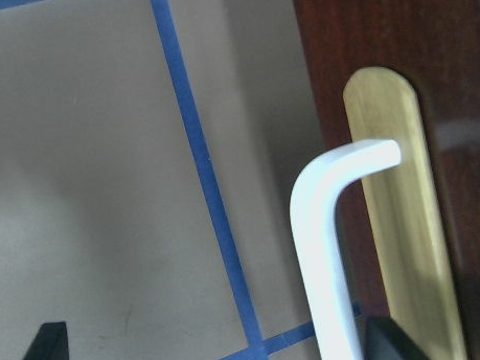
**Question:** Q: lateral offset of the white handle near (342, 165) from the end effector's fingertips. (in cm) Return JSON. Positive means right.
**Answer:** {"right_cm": 3.5}

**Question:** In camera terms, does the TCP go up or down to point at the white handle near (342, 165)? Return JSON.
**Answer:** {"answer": "up"}

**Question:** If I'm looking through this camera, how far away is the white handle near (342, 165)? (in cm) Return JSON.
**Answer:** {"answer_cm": 13.6}

